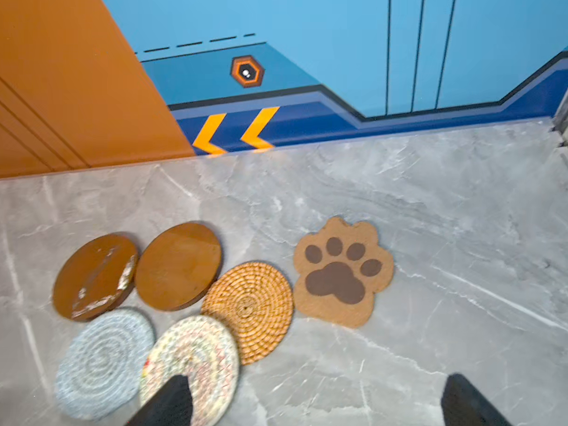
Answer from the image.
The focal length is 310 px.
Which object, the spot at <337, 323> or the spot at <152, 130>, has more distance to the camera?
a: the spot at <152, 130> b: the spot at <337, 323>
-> a
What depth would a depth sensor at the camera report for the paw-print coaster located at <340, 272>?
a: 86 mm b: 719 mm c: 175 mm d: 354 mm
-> d
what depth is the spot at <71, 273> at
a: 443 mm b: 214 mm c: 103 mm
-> a
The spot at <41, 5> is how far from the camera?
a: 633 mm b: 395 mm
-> b
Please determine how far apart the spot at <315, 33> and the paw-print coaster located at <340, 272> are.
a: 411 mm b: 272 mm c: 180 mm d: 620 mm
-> b
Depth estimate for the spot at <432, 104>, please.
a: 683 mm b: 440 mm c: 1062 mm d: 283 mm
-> b
